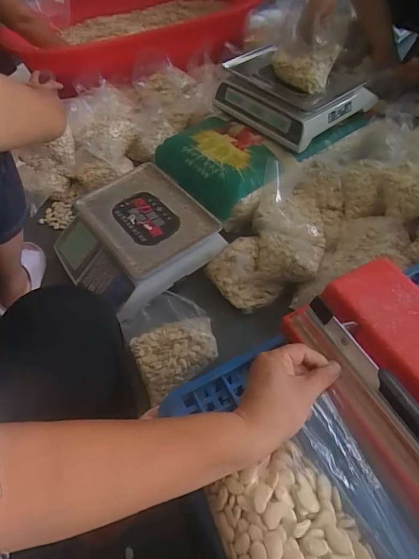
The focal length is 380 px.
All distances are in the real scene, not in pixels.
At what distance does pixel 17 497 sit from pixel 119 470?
71mm

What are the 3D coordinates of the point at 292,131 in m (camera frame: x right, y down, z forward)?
(0.206, -0.367, 0.945)

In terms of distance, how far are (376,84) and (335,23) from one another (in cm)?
36.5

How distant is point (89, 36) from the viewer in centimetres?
148.2

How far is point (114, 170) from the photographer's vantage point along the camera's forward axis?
44.53 inches

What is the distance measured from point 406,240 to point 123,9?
4.530 ft

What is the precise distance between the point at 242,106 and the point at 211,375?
835 millimetres

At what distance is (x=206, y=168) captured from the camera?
1.008 m

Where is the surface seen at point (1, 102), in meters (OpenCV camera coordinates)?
(-0.320, -0.273, 0.590)

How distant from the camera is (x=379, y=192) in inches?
36.15

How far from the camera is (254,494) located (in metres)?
0.338

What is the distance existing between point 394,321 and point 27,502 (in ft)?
1.227

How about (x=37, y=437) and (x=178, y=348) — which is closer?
(x=37, y=437)

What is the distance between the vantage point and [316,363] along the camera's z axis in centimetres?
39.2

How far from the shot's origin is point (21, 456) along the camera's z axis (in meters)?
0.285

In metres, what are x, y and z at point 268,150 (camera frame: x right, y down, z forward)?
(0.153, -0.334, 0.993)

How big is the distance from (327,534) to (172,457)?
14.9 cm

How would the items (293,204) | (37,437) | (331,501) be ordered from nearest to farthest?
(37,437), (331,501), (293,204)

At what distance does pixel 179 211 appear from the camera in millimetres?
929

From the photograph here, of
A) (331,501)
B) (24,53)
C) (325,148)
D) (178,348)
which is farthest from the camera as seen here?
(24,53)

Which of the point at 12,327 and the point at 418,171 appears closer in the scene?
the point at 12,327

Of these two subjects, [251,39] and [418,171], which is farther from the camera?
[251,39]

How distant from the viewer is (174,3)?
1516mm
